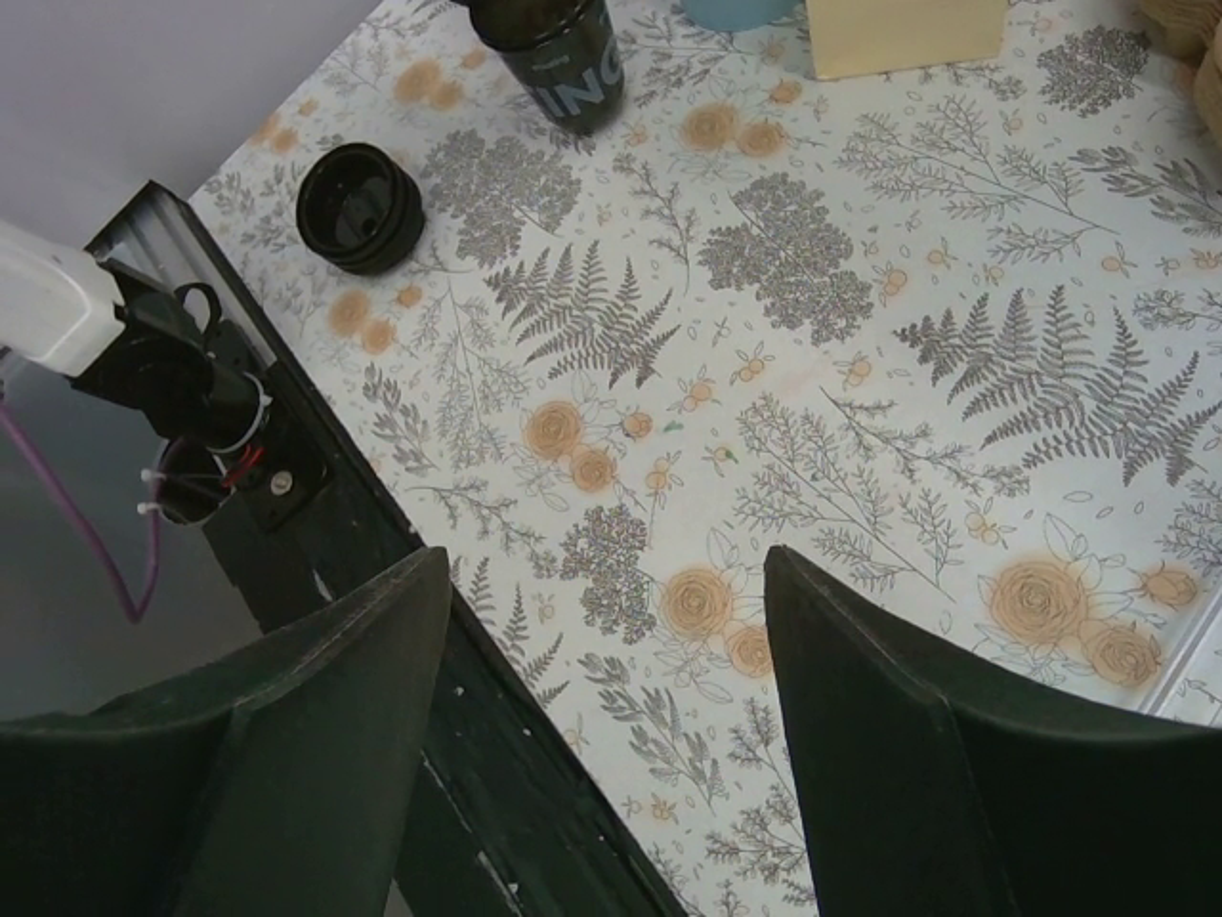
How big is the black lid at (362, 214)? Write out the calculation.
Actual size ≈ 9.5 cm
Endpoints: (312, 168), (406, 255)
Size in the image = sqrt((406 - 312)^2 + (255 - 168)^2) = 128 px
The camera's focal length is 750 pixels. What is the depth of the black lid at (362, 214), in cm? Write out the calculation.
Distance = focal length * actual size / size in the image = 750 * 9.5 / 128 = 55.7 cm
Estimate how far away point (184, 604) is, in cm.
55.6
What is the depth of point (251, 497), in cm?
55.9
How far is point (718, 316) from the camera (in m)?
0.472
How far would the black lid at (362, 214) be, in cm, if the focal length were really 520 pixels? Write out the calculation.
Distance = focal length * actual size / size in the image = 520 * 9.5 / 128 = 38.6 cm
